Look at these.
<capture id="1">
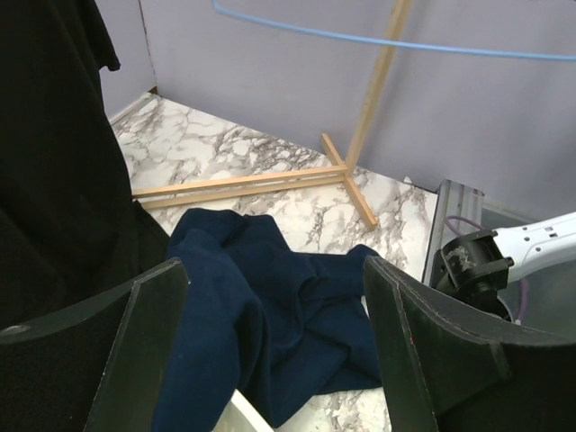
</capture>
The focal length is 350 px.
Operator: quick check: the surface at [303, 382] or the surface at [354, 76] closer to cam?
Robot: the surface at [303, 382]
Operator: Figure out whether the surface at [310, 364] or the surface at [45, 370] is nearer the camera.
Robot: the surface at [45, 370]
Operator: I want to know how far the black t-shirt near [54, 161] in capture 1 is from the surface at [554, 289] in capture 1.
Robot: 80.4 centimetres
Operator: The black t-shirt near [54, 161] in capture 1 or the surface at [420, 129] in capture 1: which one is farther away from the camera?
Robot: the surface at [420, 129] in capture 1
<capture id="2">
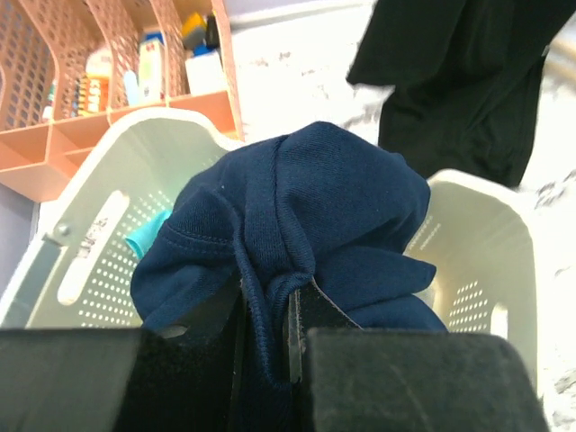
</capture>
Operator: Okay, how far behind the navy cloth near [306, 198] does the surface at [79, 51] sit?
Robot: 45.6 centimetres
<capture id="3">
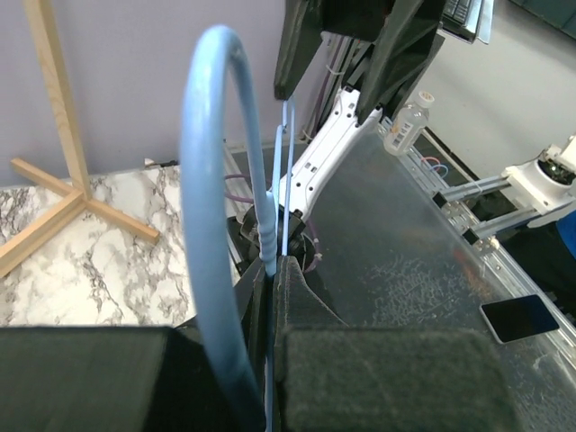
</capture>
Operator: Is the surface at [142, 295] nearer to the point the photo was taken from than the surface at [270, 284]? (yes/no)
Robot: no
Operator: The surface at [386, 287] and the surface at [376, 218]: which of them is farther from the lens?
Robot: the surface at [376, 218]
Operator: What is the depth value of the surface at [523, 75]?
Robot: 196.1 centimetres
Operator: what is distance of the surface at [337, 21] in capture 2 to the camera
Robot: 61.6 centimetres
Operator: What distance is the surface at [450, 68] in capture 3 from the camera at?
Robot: 231.0 centimetres
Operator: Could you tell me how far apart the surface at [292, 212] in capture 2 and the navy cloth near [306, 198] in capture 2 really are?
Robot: 0.8 centimetres
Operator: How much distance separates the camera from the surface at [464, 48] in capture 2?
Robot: 41.6 centimetres
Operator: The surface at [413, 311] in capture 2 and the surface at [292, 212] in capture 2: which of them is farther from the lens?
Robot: the surface at [413, 311] in capture 2
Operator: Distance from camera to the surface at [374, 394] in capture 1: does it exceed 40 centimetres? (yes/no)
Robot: yes
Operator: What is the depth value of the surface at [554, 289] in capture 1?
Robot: 62.5 centimetres
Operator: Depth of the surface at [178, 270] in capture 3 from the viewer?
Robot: 55.2 centimetres
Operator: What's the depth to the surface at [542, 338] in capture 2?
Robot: 22.0 centimetres
